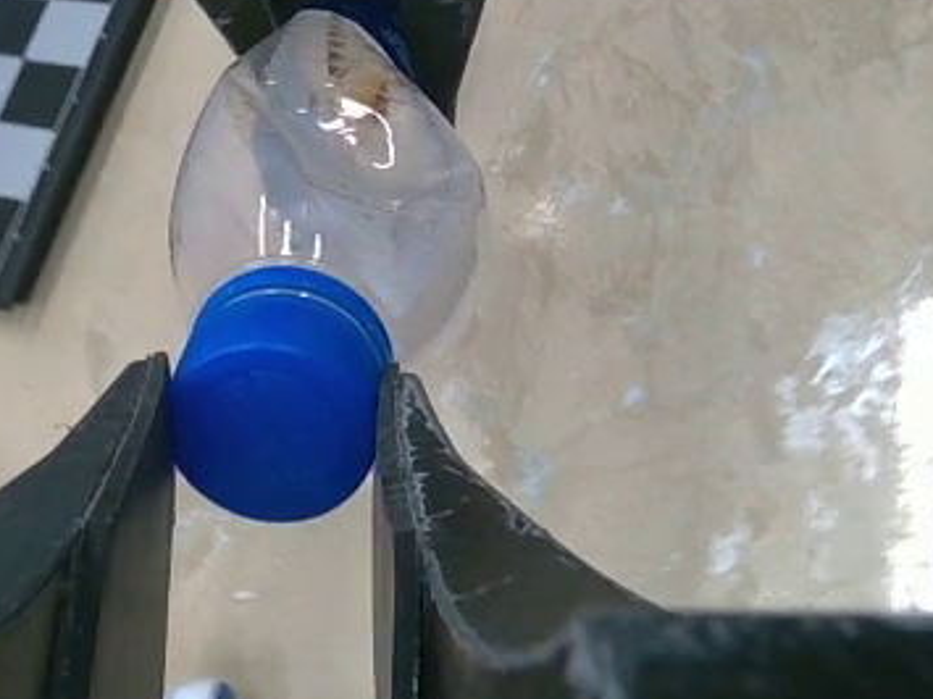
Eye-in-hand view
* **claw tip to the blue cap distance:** 1.2 cm
